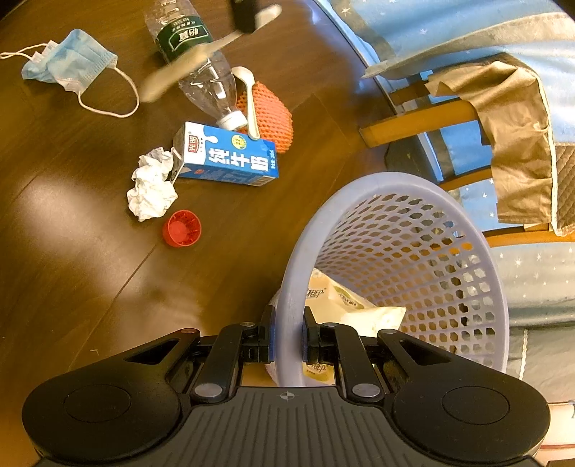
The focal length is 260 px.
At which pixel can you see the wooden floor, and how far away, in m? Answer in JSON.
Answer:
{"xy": [72, 252], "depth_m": 0.185}

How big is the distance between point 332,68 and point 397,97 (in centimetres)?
32.9

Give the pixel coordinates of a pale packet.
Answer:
[359, 308]

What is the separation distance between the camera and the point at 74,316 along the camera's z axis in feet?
0.591

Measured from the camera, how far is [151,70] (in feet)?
0.786

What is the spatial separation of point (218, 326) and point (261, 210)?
150mm

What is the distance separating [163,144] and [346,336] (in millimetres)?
267

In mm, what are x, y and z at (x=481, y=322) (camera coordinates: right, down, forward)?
(188, 67, 198)

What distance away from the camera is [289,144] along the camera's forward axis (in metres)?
0.355

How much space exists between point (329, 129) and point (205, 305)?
1.251 feet

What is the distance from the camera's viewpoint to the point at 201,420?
0.151 feet

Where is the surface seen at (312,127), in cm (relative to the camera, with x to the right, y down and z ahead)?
(5.0, -21.3, 42.7)

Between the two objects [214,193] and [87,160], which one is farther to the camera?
[214,193]

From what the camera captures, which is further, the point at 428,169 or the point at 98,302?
the point at 428,169

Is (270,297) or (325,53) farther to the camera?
(325,53)

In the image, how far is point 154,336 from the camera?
230 millimetres

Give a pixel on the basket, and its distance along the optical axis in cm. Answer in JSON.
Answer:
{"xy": [395, 273], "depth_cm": 26.1}

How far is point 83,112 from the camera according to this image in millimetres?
189

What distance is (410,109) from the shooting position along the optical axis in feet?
2.399

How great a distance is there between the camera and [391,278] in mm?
267
